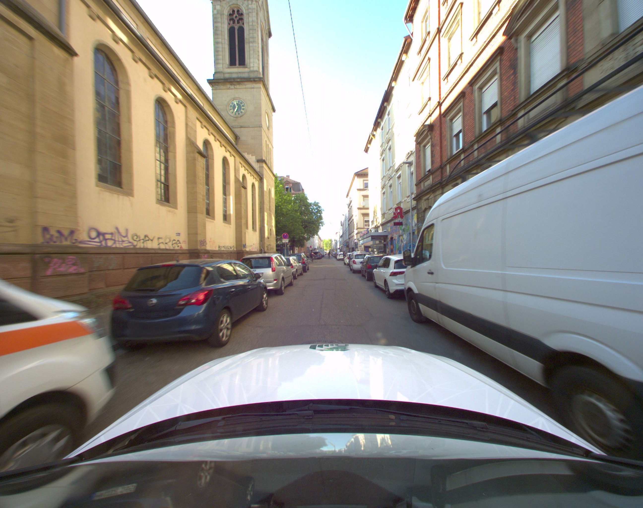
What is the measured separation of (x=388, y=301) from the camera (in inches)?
294

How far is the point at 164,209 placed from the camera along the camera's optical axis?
9830mm

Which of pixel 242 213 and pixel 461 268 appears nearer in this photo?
pixel 461 268

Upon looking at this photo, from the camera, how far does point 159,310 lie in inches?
144

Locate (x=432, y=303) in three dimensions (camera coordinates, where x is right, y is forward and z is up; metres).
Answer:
(1.92, 4.32, -0.90)

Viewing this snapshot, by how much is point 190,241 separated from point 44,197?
6.20m

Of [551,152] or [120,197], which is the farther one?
[120,197]

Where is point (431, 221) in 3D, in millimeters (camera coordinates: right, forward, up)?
(1876, 4280, 550)

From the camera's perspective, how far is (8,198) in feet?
15.5

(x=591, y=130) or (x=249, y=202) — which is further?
(x=249, y=202)

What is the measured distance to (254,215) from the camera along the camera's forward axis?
74.0ft

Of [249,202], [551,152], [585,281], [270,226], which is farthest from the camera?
[270,226]

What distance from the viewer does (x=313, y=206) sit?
42.0 metres

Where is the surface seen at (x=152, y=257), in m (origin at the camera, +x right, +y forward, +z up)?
(-6.44, 8.91, -0.19)

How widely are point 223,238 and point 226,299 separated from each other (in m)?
12.4

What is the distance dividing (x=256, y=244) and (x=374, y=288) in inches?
592

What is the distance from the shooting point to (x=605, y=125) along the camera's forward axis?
5.43ft

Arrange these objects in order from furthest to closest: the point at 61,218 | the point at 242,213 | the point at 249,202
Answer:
the point at 249,202
the point at 242,213
the point at 61,218

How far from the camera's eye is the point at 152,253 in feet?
29.5

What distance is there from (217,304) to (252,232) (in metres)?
18.2

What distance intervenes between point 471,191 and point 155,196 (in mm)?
10667

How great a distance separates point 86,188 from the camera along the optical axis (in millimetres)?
6689

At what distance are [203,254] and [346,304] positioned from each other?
8.18m
